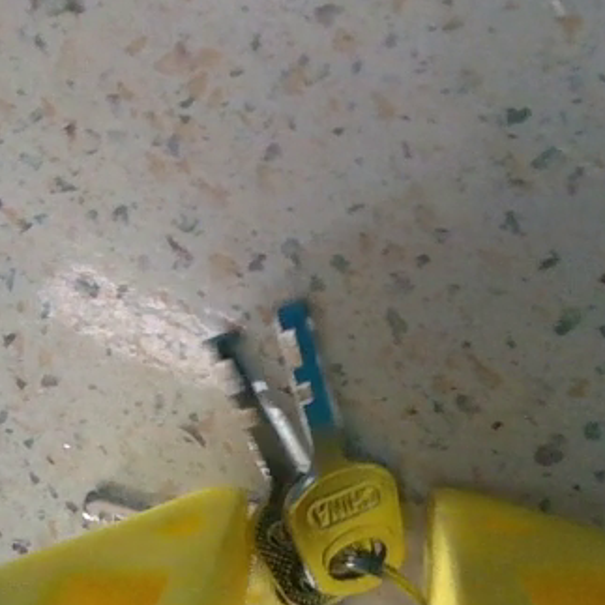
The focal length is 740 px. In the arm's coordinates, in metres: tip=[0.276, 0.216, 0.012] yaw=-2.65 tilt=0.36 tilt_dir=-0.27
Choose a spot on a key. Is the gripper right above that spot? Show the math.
Key: at (345, 504)
Spot straight below the gripper: (335, 523)
Offset right in the image ~ 0.001 m
Offset up in the image ~ 0.003 m
Image right, in the arm's axes = (cos(yaw), sin(yaw)) = (cos(-2.65), sin(-2.65)) = (-0.882, -0.472)
Image up, in the arm's axes = (-sin(yaw), cos(yaw)) = (0.472, -0.882)
Move = offset right * image right + offset up * image up = 0.001 * (-0.882, -0.472) + 0.003 * (0.472, -0.882) = (0.001, -0.003) m
Target = tip + move = (0.276, 0.216) + (0.001, -0.003) = (0.277, 0.213) m
Distance to move = sqrt(0.001**2 + (-0.003)**2) = 0.003 m
Lined up (within 0.02 m)? 0.003 < 0.02, so yes
